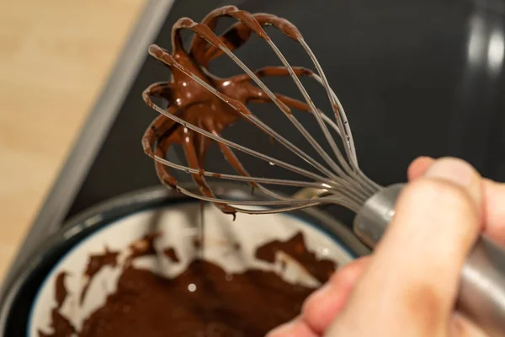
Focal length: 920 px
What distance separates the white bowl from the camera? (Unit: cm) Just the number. 53.5
